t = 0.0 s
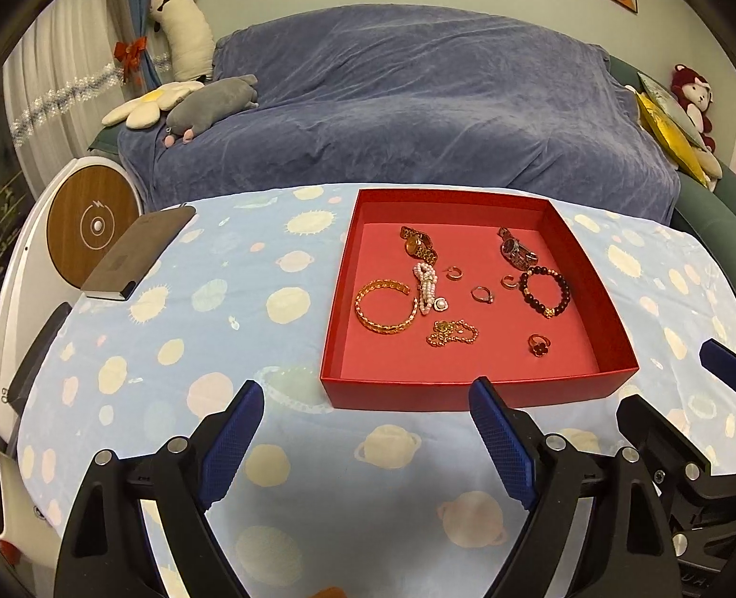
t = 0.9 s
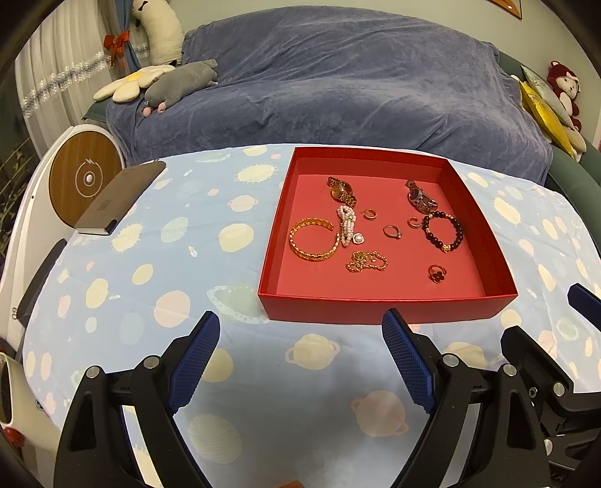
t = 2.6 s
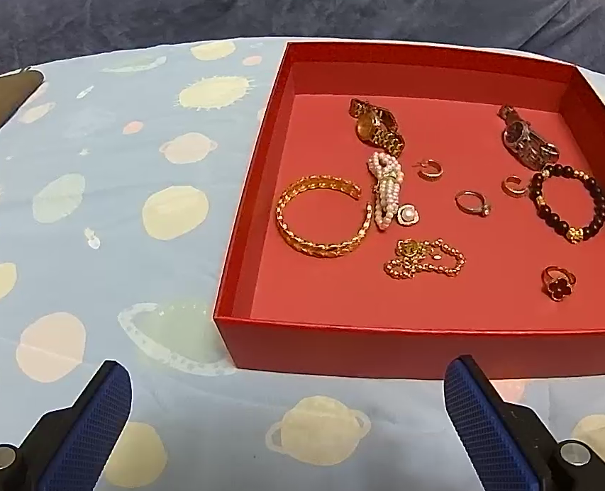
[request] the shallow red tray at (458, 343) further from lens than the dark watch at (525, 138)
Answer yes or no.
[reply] No.
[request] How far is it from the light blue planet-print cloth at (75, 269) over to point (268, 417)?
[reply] About 15.3 centimetres.
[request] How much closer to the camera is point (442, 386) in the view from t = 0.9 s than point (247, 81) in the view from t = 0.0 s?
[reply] 88.7 centimetres.
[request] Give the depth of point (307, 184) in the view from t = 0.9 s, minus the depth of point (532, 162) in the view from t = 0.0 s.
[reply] -38.0 centimetres.
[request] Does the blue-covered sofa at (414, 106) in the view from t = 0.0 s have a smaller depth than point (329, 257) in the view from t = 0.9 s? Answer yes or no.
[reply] No.
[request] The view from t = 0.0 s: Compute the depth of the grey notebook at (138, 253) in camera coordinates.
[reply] About 34.8 centimetres.
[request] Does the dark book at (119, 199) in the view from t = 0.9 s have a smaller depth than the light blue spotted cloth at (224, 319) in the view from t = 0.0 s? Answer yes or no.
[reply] No.
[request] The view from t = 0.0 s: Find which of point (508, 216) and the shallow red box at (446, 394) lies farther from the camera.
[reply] Point (508, 216).
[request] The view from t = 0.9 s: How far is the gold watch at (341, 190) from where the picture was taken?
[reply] About 30.5 centimetres.
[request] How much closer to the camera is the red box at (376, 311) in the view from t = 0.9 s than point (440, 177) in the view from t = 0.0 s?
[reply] 61.0 centimetres.
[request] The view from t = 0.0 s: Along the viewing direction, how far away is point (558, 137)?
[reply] About 68.4 centimetres.
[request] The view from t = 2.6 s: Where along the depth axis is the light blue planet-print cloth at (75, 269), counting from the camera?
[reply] About 24.8 centimetres.
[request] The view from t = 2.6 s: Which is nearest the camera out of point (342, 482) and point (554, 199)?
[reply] Point (342, 482).
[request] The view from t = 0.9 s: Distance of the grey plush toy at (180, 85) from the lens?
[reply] About 79.1 centimetres.
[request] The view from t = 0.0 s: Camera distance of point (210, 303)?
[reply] About 29.0 centimetres.
